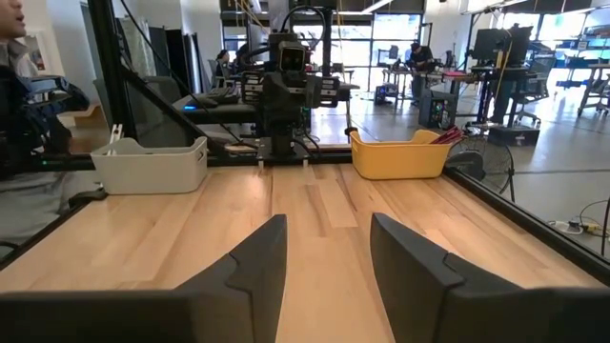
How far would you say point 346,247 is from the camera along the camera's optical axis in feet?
1.383

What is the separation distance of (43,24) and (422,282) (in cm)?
502.2

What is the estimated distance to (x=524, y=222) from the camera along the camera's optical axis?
46.9cm

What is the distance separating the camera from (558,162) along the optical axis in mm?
3258

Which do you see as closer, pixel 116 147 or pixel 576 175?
pixel 116 147

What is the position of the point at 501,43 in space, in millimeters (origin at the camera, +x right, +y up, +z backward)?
(2476, 1608, -3778)

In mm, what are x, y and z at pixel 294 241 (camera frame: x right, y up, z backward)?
(-10, -96, -435)

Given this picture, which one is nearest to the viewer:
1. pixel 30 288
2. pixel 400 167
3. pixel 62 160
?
pixel 30 288

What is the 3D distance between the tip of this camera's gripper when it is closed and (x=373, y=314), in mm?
244

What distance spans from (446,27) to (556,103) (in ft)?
6.859

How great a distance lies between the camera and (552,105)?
186.81 inches

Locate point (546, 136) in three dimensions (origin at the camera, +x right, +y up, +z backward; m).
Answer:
(3.364, 0.501, -4.193)

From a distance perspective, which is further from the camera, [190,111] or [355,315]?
[190,111]

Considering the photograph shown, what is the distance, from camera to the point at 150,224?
0.483 meters

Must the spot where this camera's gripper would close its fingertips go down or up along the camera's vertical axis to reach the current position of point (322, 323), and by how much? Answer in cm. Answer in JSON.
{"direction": "down", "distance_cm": 12.8}

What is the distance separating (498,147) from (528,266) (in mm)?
2155

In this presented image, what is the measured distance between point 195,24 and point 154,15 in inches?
23.83

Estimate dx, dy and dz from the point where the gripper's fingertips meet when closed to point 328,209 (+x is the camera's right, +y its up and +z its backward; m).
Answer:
(0.035, -0.043, -0.420)

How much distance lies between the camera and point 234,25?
4768 millimetres

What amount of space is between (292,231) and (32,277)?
32.3 centimetres

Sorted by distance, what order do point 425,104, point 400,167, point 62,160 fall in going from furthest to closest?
1. point 425,104
2. point 62,160
3. point 400,167

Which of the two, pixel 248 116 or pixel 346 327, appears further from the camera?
pixel 248 116

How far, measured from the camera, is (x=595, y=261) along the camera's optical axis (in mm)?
370

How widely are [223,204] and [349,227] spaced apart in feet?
0.743

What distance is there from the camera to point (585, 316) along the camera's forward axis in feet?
0.118

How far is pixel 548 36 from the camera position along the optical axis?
4299 mm

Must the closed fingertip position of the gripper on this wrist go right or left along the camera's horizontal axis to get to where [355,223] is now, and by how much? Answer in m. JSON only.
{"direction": "right", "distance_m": 0.073}
